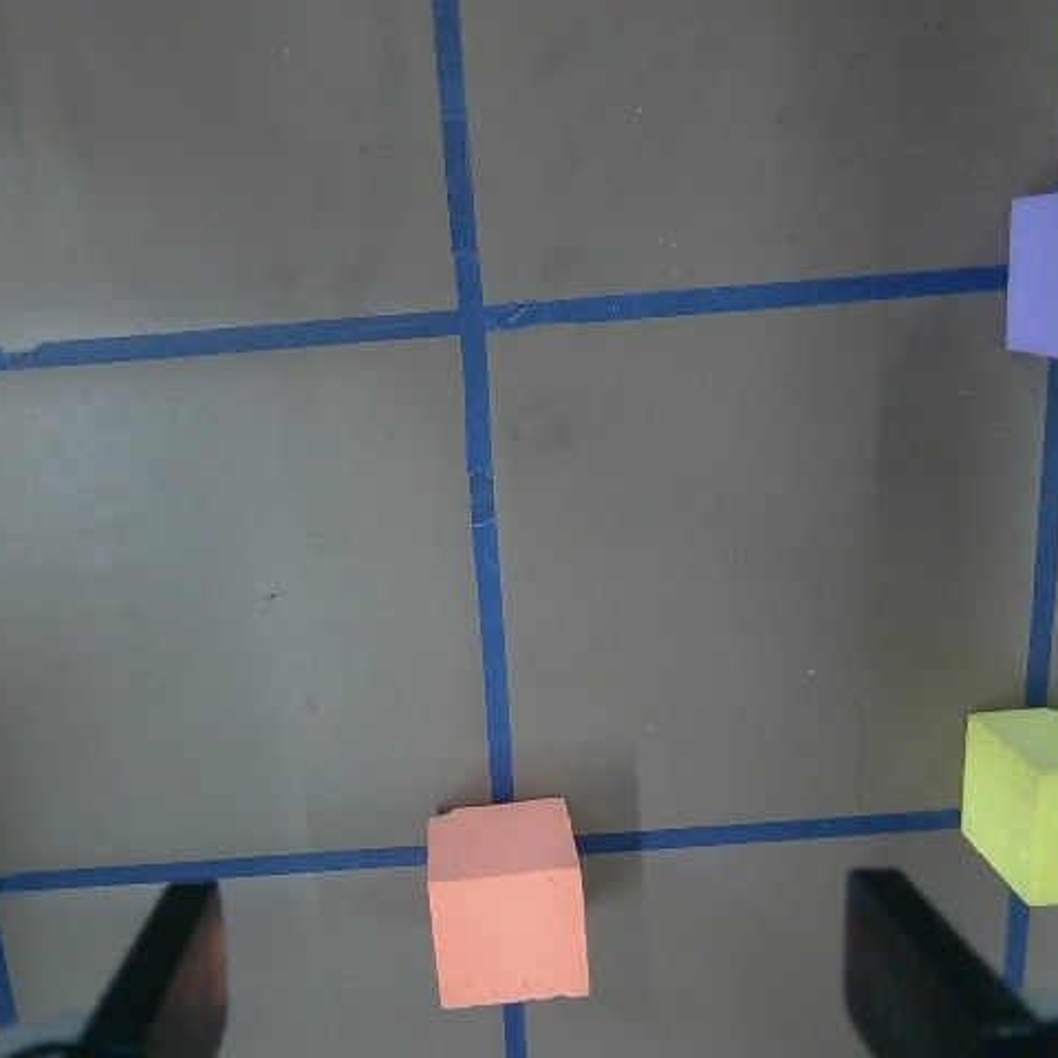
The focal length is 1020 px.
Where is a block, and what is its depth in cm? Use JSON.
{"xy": [503, 860], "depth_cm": 41.5}
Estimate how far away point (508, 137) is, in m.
0.393
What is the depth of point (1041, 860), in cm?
40.4
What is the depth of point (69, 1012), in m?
0.492
